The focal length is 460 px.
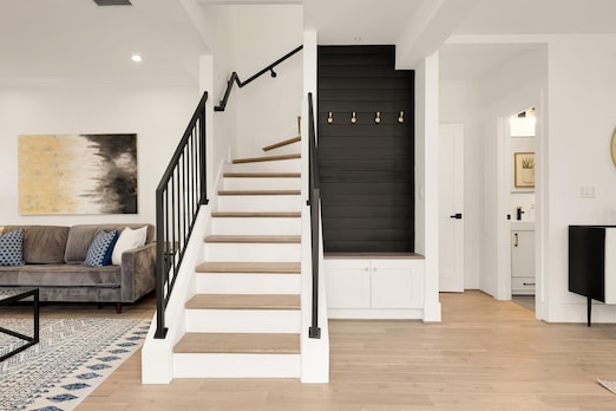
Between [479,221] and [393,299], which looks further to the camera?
[479,221]

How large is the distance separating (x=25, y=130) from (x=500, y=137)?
6.25 metres

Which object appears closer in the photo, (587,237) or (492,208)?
(587,237)

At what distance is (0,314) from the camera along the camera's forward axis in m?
4.69

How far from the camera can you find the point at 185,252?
3635mm

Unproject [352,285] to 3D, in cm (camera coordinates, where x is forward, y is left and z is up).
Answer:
(447, -42, -77)

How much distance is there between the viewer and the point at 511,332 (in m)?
4.15

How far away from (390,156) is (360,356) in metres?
2.27

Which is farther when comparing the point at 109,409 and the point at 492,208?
the point at 492,208

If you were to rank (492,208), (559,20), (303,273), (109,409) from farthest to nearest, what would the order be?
(492,208)
(559,20)
(303,273)
(109,409)

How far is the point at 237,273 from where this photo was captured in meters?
3.54

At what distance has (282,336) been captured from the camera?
10.4ft

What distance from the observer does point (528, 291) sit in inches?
239

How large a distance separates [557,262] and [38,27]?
5568 mm

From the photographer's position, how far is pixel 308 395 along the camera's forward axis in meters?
2.68

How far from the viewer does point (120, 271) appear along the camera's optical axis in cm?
483

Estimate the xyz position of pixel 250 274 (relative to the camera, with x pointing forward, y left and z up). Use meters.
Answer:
(3.56, 0.44, -0.53)

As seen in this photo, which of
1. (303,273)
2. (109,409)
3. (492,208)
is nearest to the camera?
(109,409)

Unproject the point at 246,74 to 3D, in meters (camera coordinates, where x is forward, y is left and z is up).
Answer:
(6.15, 0.83, 1.74)

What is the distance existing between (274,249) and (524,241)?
12.5 feet

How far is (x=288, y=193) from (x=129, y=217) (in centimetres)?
288

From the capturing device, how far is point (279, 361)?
9.58 feet

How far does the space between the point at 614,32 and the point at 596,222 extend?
1.82 meters
